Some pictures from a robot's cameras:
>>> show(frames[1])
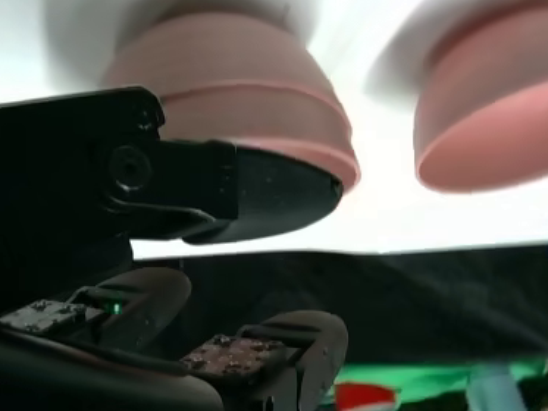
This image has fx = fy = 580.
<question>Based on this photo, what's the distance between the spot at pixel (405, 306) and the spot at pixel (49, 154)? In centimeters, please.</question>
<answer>81.2 cm</answer>
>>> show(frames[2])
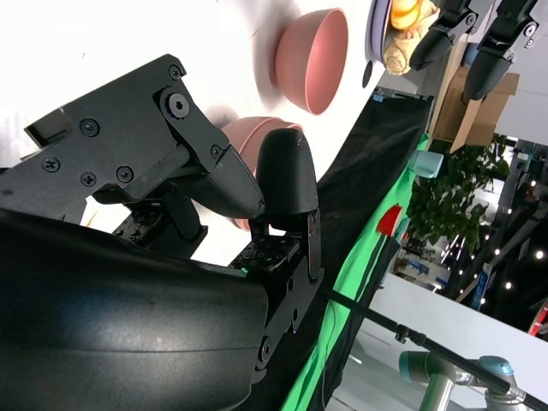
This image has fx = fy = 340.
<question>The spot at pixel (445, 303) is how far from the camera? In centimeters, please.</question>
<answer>175.2 cm</answer>
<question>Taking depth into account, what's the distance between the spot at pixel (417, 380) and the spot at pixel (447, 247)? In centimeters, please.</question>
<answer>377.4 cm</answer>
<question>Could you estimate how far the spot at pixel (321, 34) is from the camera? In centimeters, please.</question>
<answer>40.7 cm</answer>
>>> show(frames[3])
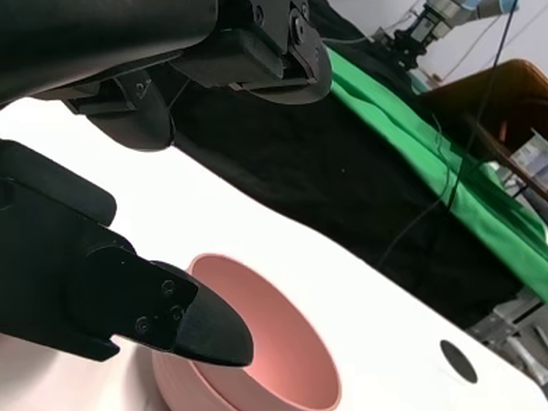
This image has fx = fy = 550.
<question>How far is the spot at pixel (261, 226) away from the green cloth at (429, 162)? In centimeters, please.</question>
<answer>50.3 cm</answer>
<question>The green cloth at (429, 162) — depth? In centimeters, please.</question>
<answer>100.2 cm</answer>
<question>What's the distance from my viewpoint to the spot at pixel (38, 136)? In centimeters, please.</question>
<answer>43.1 cm</answer>
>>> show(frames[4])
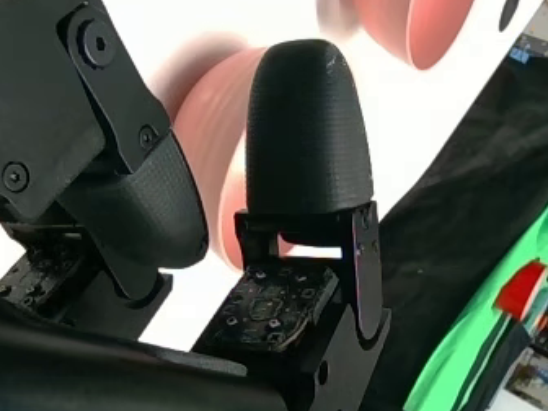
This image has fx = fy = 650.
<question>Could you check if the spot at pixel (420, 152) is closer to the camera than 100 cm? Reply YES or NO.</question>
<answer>YES</answer>
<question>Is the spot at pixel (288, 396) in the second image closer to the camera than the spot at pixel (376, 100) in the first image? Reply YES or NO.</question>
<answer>NO</answer>
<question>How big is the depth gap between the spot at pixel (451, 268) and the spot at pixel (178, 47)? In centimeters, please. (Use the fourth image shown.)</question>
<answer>58.8 cm</answer>
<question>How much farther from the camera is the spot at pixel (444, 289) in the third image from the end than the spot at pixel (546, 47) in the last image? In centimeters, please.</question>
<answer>352.6 cm</answer>
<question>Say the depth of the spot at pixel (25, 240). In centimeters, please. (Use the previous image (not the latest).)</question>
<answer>10.1 cm</answer>
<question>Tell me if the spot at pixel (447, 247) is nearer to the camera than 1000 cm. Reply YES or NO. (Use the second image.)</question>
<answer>YES</answer>
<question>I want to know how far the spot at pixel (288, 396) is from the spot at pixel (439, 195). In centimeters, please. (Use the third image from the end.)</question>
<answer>274.0 cm</answer>
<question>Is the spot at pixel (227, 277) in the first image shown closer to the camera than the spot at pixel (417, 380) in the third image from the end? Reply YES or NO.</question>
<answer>YES</answer>
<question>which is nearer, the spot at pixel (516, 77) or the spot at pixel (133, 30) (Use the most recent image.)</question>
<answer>the spot at pixel (133, 30)</answer>
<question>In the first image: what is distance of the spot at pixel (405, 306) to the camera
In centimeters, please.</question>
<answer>85.0 cm</answer>
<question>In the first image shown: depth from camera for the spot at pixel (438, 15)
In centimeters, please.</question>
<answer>29.4 cm</answer>
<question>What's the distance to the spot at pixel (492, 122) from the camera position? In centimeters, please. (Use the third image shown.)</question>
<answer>118.3 cm</answer>
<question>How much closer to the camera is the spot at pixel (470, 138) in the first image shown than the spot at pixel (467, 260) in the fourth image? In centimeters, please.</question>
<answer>54.8 cm</answer>
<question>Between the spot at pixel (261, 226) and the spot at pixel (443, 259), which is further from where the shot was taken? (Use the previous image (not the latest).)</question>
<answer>the spot at pixel (443, 259)</answer>
